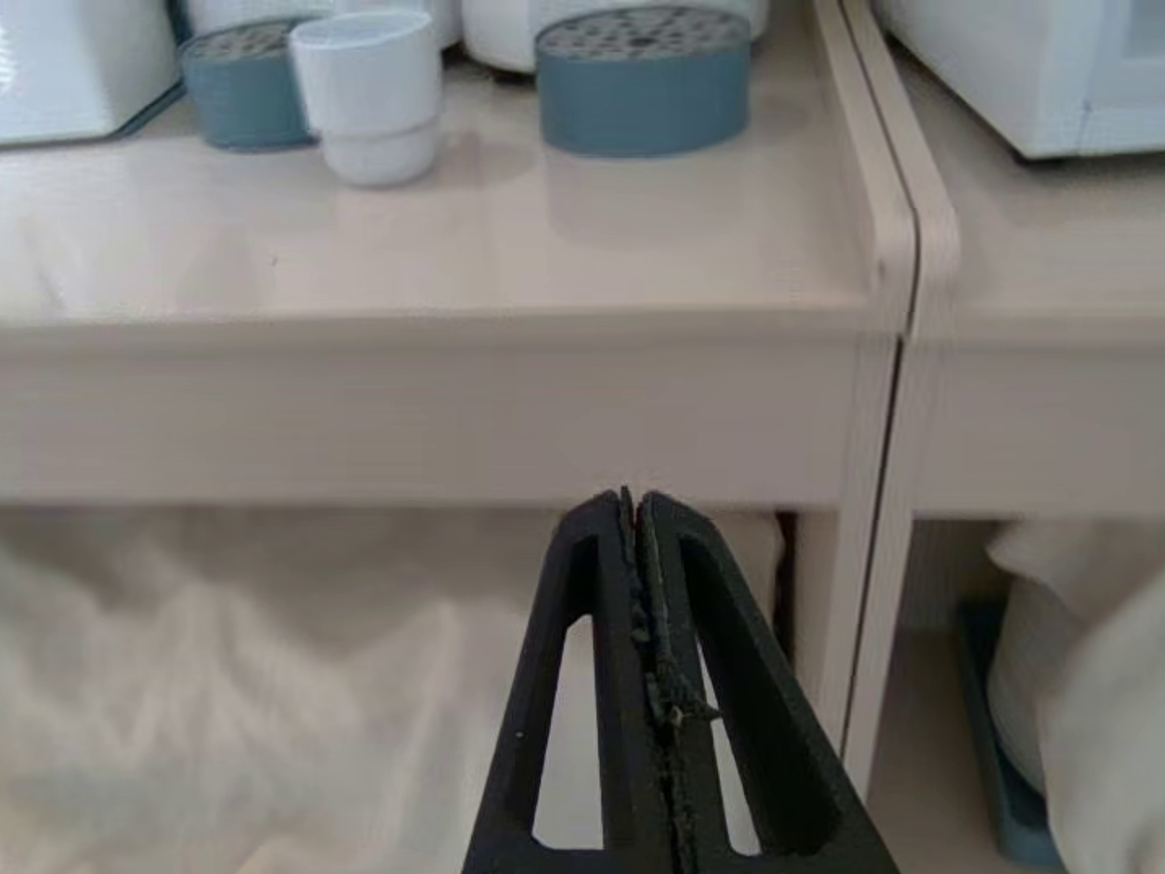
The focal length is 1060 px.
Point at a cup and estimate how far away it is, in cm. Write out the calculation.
Position in the image: (366, 88)
Edge pixels: (302, 104), (443, 93)
Size in the image = √((443 - 302)² + (104 - 93)²) = 141 px
Actual size ≈ 7.2 cm
Depth = focal length × actual size / size in the image = 1060 × 7.2 / 141 = 54.1 cm
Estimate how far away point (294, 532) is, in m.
0.789
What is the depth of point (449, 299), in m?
0.443
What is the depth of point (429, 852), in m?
0.751
